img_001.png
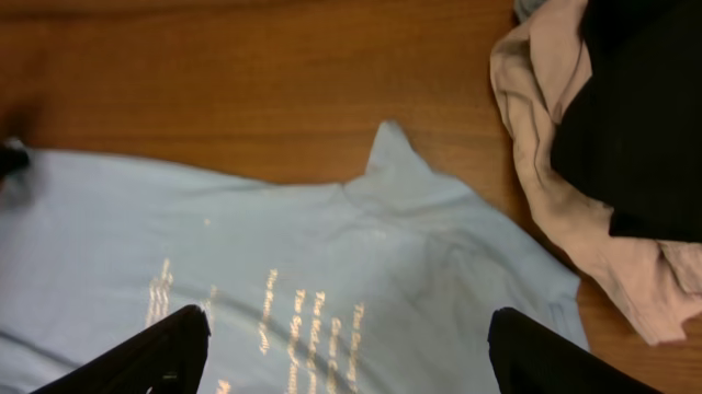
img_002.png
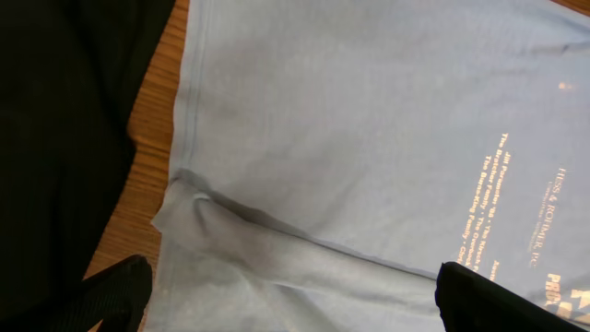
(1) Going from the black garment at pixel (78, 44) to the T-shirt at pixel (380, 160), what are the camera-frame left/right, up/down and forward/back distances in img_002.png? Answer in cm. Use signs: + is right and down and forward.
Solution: (20.9, 7.4, 4.8)
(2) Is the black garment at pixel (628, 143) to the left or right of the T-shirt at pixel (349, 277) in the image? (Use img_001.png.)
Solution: right
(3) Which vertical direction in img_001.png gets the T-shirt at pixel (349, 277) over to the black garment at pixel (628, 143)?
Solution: up
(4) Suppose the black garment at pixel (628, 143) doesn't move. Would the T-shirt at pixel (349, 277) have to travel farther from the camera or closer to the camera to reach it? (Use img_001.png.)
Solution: closer
